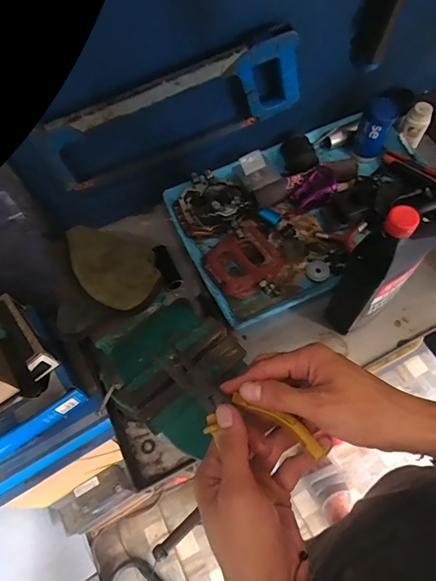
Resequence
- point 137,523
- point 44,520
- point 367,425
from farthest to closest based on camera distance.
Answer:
point 137,523, point 44,520, point 367,425

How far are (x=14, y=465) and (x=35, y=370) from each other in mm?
220

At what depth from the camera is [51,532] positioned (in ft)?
3.396

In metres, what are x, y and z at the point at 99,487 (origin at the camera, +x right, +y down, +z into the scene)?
(-0.300, 0.499, 0.994)

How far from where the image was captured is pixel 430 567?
28.6 cm

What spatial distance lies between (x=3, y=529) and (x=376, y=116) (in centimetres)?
110.8

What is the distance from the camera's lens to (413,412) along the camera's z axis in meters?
0.290

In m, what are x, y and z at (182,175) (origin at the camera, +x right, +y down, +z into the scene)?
(-0.062, -0.202, 0.689)

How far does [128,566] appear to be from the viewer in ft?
4.083

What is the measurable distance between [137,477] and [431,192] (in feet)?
2.170

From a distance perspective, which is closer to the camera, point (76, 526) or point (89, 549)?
point (76, 526)

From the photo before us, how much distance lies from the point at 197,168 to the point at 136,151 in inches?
4.82

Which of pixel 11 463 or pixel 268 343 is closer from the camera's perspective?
pixel 268 343

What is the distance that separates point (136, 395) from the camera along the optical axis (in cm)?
38.4

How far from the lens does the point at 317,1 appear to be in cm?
55.5

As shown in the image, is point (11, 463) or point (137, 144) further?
point (11, 463)

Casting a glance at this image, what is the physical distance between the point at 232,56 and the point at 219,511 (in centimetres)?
51.3

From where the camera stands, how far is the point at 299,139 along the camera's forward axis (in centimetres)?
72.4

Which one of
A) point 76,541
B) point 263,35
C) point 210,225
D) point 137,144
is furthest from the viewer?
point 76,541

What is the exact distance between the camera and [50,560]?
0.974 meters

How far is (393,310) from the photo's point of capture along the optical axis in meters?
0.630

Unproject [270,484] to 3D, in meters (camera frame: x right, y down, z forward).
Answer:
(0.045, 0.164, 0.332)

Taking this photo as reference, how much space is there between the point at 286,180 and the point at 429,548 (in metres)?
0.551
